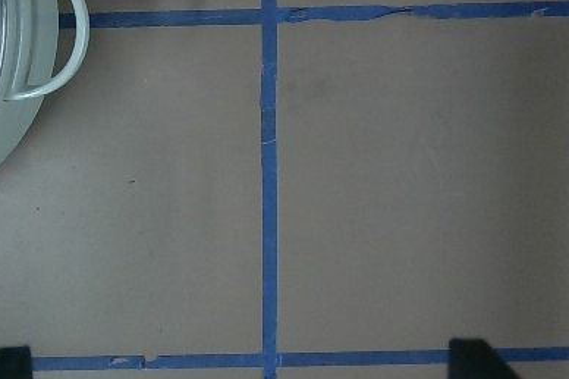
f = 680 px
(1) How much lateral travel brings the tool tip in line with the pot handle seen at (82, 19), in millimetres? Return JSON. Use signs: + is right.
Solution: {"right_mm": -62}
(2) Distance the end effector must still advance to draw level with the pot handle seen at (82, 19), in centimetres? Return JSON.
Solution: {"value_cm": 18.5}
